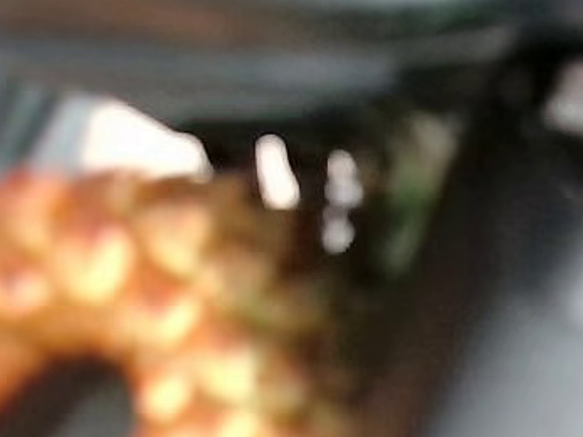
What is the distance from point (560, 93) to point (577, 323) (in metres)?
0.023

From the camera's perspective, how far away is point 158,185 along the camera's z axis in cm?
11.6

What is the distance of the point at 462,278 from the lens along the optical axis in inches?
2.14

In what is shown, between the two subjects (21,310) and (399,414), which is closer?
(399,414)

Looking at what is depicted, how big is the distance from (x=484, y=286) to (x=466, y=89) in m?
0.022

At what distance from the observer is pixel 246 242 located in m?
0.115

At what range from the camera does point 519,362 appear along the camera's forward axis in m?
0.052

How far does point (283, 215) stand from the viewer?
0.395 feet

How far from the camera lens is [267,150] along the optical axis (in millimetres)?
124

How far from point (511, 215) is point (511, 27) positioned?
0.017 metres

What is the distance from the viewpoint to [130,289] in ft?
0.362

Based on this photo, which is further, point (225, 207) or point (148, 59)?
point (225, 207)

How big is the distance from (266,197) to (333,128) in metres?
0.049

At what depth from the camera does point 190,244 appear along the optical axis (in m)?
0.112

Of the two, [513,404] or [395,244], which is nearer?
[513,404]

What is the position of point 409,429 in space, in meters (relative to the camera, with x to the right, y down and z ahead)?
(0.016, 0.029, 0.065)

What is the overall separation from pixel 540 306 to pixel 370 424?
0.035m

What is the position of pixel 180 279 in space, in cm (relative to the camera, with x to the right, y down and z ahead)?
(-2.3, 1.3, 11.1)

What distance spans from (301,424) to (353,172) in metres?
0.059

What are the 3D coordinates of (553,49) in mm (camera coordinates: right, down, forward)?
(25, -16, 49)

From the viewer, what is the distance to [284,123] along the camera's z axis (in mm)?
77
